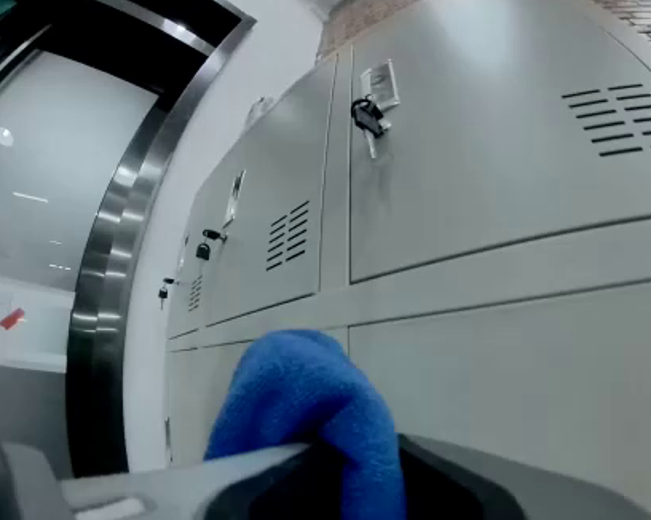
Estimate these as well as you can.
Q1. Looking at this photo, what's the depth of point 481,337?
A. 41 millimetres
B. 158 millimetres
C. 64 millimetres
D. 101 millimetres
A1. D

Q2. Which one's further back, point 385,455 or point 241,271?
A. point 385,455
B. point 241,271
A2. B

Q3. Work out how far point 461,369 is from the camera's viewpoint.
A. 101 millimetres
B. 145 millimetres
C. 207 millimetres
A3. A

Q4. From this vantage point, how far off is point 471,152?
A. 79 millimetres
B. 142 millimetres
C. 44 millimetres
D. 24 millimetres
A4. B

Q5. Find the depth of point 500,106.
A. 374 millimetres
B. 137 millimetres
C. 226 millimetres
A5. B

Q6. i need the depth for point 404,257
A. 103 millimetres
B. 71 millimetres
C. 151 millimetres
D. 48 millimetres
A6. C

Q7. Say how far point 404,257 is from point 471,152.
A. 86 millimetres
B. 162 millimetres
C. 305 millimetres
A7. A

